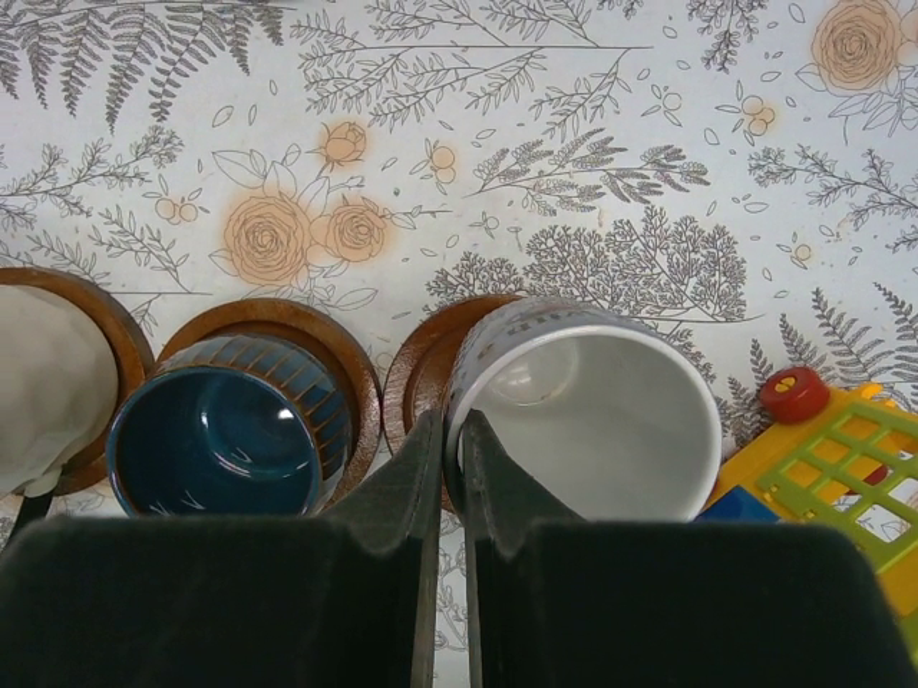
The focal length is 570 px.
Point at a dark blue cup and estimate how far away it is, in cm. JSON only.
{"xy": [237, 429], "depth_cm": 26.2}
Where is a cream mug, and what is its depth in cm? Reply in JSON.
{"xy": [591, 402], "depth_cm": 18.9}
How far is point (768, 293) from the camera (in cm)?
26.7
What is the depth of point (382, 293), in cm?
26.5
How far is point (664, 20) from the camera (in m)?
0.25
